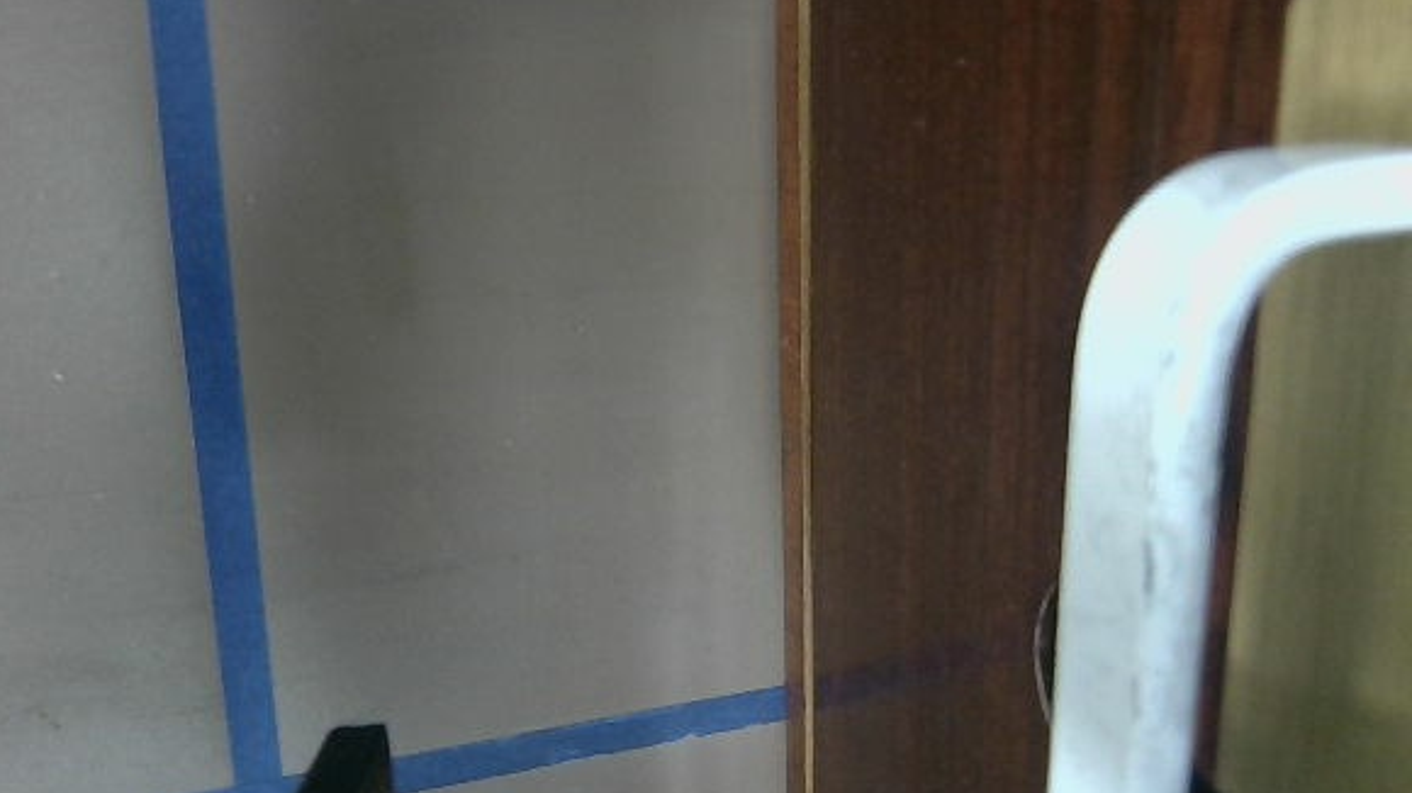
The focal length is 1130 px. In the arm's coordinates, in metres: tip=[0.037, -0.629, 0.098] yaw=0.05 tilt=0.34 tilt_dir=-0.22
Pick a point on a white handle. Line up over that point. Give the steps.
White handle: at (1186, 263)
Going straight down, the gripper lands at: (550, 507)
Error right in the image ≈ 0.035 m
Error up in the image ≈ 0.071 m
Image right, in the arm's axes = (cos(yaw), sin(yaw)) = (cos(0.05), sin(0.05)) = (0.999, 0.050)
Image up, in the arm's axes = (-sin(yaw), cos(yaw)) = (-0.050, 0.999)
Move = error right × image right + error up × image up = 0.035 × (0.999, 0.050) + 0.071 × (-0.050, 0.999) = (0.031, 0.073) m
New position = tip + move = (0.037, -0.629) + (0.031, 0.073) = (0.068, -0.556) m
Distance to move = √(0.031² + 0.073²) = 0.079 m
Lined up already (within 0.02 m)? 0.079 ≥ 0.02, so no
